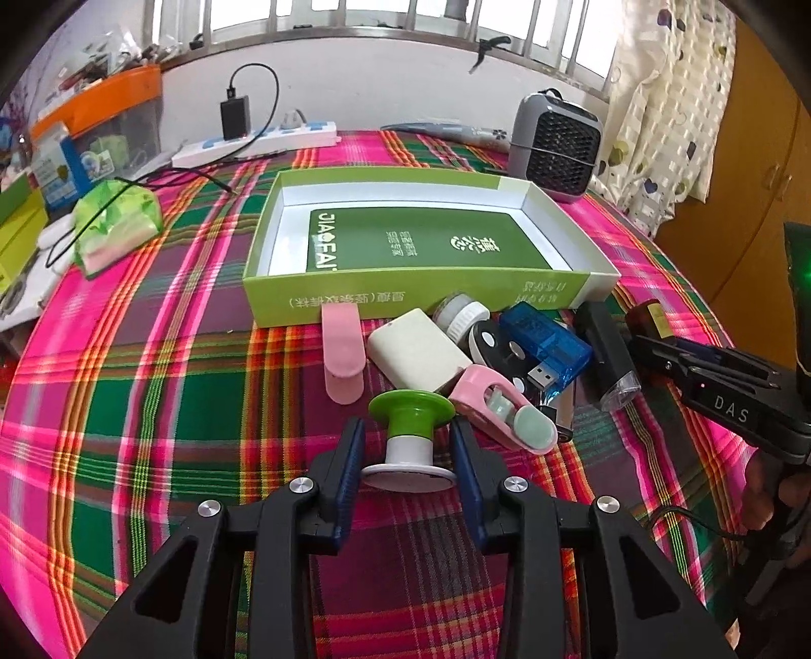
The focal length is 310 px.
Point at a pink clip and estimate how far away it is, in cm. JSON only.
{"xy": [344, 353], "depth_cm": 12.9}
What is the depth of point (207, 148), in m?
0.31
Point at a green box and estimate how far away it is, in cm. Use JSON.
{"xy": [280, 289], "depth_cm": 13.9}
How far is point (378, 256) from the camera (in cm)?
20.4
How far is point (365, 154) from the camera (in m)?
0.35
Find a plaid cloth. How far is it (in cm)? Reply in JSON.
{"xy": [150, 401], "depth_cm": 12.1}
